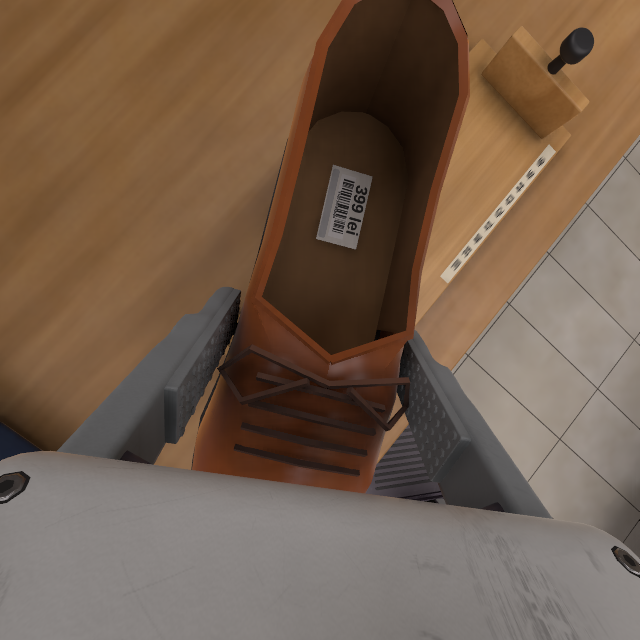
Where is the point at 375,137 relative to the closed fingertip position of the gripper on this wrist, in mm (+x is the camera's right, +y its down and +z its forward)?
(31, -99, 1)

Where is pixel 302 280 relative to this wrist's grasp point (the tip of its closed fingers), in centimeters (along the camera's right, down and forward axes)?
(-0.8, -2.3, 0.3)

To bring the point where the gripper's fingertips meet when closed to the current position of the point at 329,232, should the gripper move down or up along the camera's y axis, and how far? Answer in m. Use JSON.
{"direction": "up", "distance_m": 0.047}

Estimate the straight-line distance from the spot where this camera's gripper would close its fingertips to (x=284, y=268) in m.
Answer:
0.034

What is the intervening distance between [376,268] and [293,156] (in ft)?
0.247

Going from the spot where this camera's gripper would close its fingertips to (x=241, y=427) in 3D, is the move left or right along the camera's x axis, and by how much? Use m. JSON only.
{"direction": "left", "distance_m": 0.026}

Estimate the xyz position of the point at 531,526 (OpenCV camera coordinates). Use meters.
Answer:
(0.037, 0.036, 0.048)

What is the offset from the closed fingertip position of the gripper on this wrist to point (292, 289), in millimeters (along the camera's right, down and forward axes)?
(-14, -18, 4)

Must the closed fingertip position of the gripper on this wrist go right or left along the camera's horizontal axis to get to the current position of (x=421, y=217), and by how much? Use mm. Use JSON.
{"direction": "right", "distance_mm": 43}

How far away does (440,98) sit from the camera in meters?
0.109

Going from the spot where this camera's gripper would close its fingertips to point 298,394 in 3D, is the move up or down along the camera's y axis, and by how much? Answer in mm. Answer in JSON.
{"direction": "down", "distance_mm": 23}

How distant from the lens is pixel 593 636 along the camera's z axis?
0.118 feet

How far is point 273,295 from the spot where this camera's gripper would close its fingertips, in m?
0.029

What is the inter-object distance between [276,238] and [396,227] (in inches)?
3.25

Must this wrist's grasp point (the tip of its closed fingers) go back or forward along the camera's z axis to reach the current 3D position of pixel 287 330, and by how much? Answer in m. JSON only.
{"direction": "back", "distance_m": 0.055}

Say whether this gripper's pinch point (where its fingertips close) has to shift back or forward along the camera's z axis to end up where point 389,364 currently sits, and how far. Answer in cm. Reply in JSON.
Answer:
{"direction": "back", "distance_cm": 4.7}

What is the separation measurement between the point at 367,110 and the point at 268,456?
172mm

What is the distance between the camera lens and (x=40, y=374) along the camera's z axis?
0.883 feet

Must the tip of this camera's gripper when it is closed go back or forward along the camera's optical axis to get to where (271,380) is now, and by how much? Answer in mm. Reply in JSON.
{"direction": "back", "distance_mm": 61}

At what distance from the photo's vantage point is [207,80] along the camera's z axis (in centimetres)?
28.2
